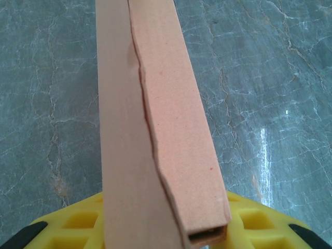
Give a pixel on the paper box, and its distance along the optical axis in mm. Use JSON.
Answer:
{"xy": [156, 130], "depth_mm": 64}

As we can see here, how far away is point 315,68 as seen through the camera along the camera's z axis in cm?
22.2

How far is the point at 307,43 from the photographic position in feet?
0.77

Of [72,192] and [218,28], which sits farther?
[218,28]

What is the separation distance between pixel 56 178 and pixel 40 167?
1.9 cm

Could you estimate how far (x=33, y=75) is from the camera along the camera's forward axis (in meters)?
0.21

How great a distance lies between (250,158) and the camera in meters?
0.19

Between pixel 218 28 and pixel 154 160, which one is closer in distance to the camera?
pixel 154 160

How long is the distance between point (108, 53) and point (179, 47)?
0.03 meters

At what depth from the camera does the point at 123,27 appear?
3.26 inches

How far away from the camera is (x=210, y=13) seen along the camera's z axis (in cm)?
24.5

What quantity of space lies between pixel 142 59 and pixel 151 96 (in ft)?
0.05

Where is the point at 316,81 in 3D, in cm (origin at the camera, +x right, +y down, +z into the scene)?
(16.3, -4.6, 21.6)

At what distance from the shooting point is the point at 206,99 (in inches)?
8.10

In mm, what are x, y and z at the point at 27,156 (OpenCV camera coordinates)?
(-122, 28, 181)

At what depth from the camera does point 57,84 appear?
0.21 meters

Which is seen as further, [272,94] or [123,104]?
[272,94]

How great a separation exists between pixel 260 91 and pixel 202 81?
0.06m
